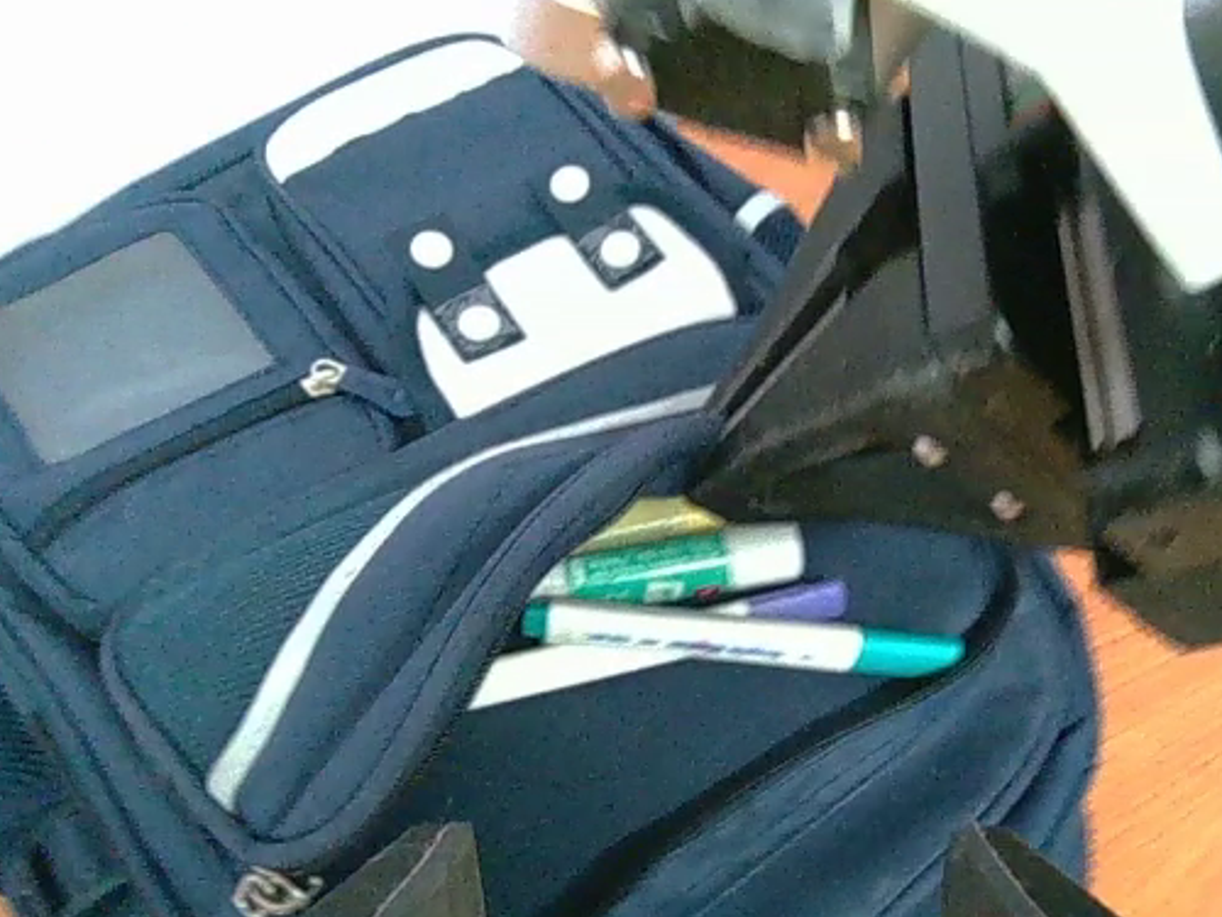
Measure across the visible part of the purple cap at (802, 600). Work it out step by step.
Actual size ~ 2.9 cm
Endpoints: (749, 600), (846, 600)
Size in the image = 846 - 749 = 97 px
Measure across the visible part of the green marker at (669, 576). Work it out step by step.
Actual size ~ 1.7 cm
Endpoints: (663, 542), (674, 600)
Size in the image = sqrt((674 - 663)**2 + (600 - 542)**2) = 59 px
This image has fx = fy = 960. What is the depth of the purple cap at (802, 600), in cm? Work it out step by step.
Distance from the camera = focal length * actual size / size in the image = 960 * 2.9 / 97 = 28.7 cm
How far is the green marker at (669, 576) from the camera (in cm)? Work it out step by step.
Distance from the camera = focal length * actual size / size in the image = 960 * 1.7 / 59 = 27.7 cm
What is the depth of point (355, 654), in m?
0.19
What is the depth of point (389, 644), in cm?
19.1
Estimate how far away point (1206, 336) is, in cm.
10.9
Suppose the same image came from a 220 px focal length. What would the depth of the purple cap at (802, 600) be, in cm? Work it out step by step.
Distance from the camera = focal length * actual size / size in the image = 220 * 2.9 / 97 = 6.6 cm
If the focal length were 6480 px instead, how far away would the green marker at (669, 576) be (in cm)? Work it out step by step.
Distance from the camera = focal length * actual size / size in the image = 6480 * 1.7 / 59 = 186.7 cm
